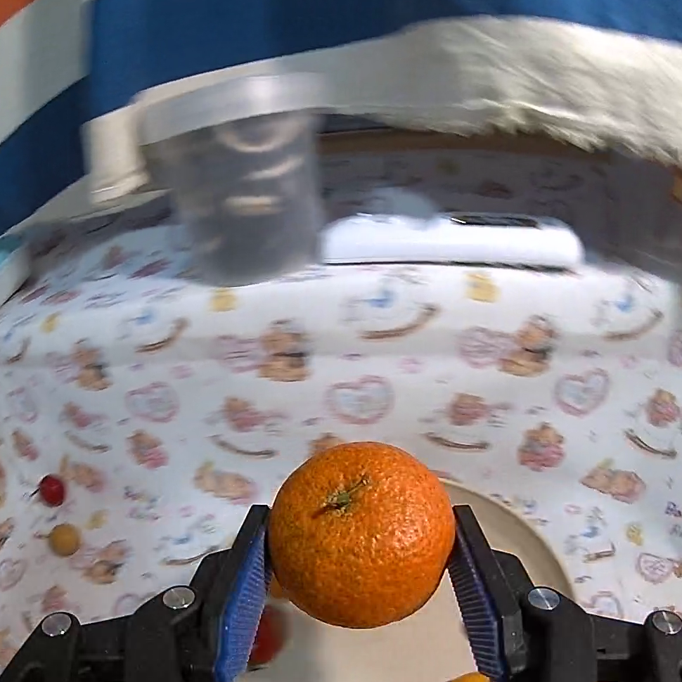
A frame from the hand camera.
The vector from the orange near (362,520) to the red cherry near (273,631) has a length of 149 millimeters.
For the orange near (362,520), the width is 46 millimeters.
The camera is separated from the red cherry near (273,631) by 201 millimeters.
